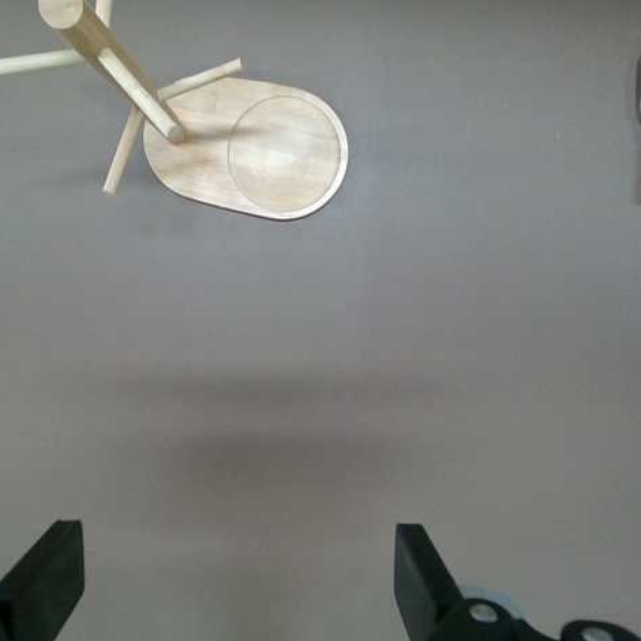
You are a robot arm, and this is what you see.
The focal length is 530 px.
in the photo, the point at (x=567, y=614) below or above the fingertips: Below.
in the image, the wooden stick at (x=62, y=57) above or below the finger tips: Above.
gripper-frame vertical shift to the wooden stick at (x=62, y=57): Up 0.22m.
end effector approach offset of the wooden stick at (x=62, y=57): 0.19m.
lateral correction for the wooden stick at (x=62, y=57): Left.
